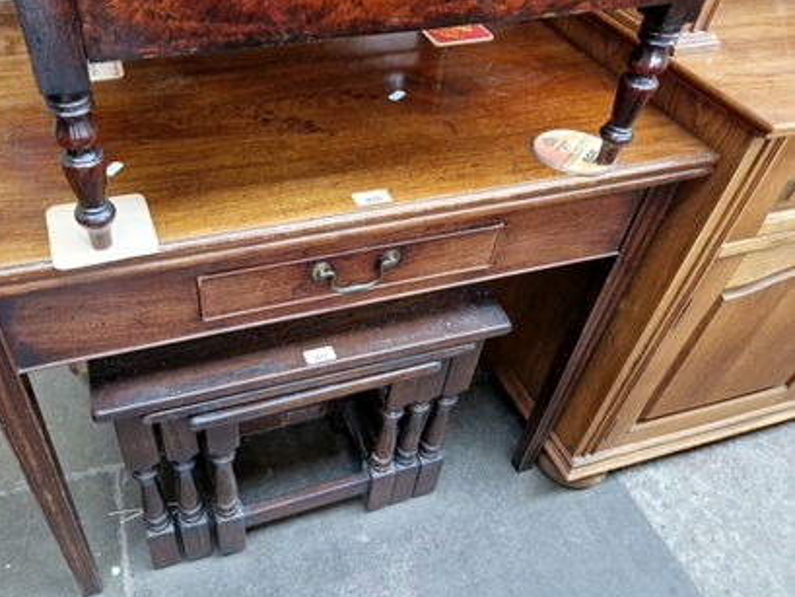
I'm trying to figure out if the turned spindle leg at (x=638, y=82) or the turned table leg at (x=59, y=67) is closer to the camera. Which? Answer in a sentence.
Between the turned spindle leg at (x=638, y=82) and the turned table leg at (x=59, y=67), the one that comes first in depth is the turned table leg.

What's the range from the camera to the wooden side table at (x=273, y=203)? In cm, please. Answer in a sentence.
By my estimate, the wooden side table at (x=273, y=203) is 94.8 cm from the camera.

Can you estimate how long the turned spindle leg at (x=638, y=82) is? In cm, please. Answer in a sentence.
Judging from the image, the turned spindle leg at (x=638, y=82) is about 17.9 cm long.

